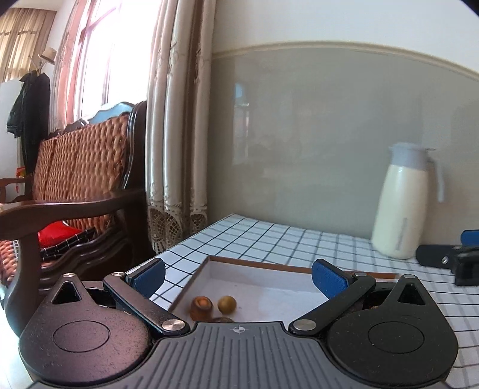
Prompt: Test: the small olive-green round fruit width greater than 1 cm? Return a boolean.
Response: true

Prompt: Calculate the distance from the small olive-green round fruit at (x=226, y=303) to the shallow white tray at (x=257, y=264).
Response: 8.7 cm

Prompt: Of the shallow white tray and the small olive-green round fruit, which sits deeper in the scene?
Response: the shallow white tray

